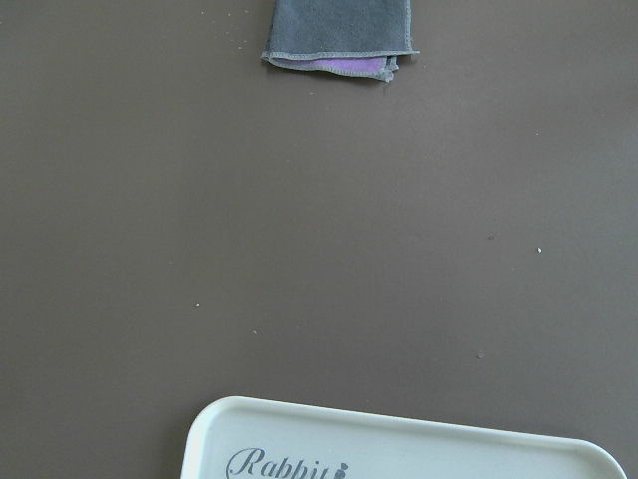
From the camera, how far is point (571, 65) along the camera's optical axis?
40.7 centimetres

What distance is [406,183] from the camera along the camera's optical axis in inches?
15.28

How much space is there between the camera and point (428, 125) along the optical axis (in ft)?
1.315

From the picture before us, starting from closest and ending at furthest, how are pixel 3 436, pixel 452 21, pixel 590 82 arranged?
pixel 3 436 < pixel 590 82 < pixel 452 21

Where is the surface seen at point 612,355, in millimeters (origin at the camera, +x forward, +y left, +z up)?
(341, -217, -87)

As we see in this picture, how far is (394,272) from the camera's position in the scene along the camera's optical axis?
1.210 feet

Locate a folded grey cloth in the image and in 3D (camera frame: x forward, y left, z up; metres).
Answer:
(339, 34), at (0.419, -0.017, 0.185)

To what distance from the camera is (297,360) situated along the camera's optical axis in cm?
35.6

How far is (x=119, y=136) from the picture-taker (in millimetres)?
419

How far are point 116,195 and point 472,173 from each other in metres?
0.307

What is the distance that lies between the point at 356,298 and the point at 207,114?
214 mm

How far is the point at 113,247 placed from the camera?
15.39 inches

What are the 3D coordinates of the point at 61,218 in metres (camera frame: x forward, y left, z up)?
(0.401, 0.226, 0.017)

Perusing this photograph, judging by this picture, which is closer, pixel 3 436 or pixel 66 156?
pixel 3 436

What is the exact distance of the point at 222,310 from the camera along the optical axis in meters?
0.371

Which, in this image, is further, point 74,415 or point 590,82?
point 590,82

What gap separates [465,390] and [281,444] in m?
0.141

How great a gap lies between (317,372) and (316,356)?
1.2cm
